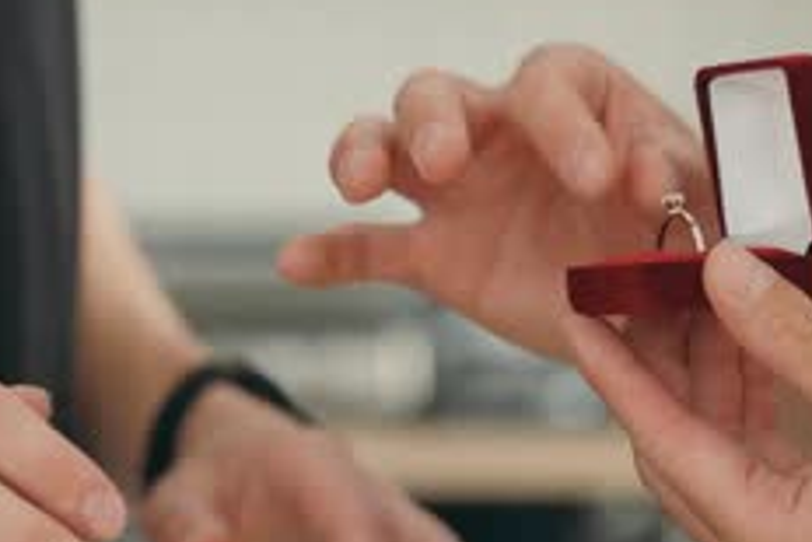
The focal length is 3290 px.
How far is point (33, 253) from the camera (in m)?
1.198
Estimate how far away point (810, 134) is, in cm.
108.0
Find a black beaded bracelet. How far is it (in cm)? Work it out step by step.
Pixel: (190, 396)
Opposite edges: (148, 445), (267, 375)
Apparent size = √((267 − 148)² + (445 − 375)²) = 138 px
True size ≈ 5.5 cm
Depth = focal length × true size / apparent size = 3290 × 5.5 / 138 = 131.1 cm
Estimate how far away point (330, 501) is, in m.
1.254
